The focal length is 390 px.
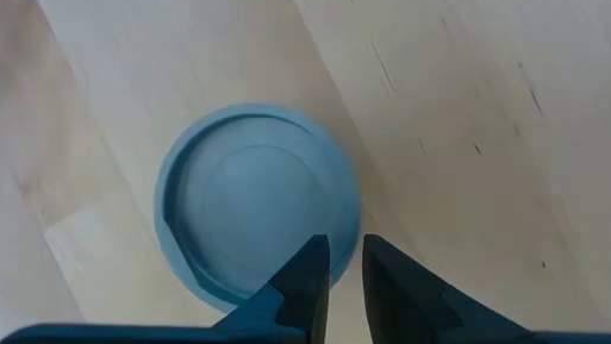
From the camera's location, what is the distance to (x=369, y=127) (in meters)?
0.141

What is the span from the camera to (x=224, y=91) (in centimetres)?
15.0

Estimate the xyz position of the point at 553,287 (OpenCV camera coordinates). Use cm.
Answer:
(8.6, 4.0, 13.2)

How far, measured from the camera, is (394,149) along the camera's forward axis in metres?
0.140

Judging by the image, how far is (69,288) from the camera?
167 mm

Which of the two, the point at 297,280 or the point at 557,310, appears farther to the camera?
the point at 557,310

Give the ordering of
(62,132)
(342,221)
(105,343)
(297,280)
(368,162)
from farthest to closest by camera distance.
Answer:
(62,132), (368,162), (342,221), (297,280), (105,343)

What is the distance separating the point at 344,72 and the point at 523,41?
2.40 inches

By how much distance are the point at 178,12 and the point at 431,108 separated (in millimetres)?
104

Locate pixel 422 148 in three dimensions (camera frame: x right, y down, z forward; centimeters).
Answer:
(4.2, -0.8, 13.8)

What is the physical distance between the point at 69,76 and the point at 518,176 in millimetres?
181

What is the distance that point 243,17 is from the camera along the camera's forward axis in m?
0.148

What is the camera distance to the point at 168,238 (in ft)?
0.399

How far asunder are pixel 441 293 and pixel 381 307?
0.74 inches

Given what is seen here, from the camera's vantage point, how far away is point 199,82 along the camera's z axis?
152 millimetres

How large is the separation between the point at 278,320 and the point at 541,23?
0.430ft

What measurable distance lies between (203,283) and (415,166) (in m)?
0.083

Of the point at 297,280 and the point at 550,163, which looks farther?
the point at 550,163

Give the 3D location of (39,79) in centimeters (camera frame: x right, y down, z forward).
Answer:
(-11.4, -4.0, 16.5)

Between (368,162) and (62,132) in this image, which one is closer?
(368,162)

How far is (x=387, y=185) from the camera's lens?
0.140 metres

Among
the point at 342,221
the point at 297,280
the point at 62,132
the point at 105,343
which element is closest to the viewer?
the point at 105,343

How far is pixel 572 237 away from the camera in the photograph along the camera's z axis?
130 mm
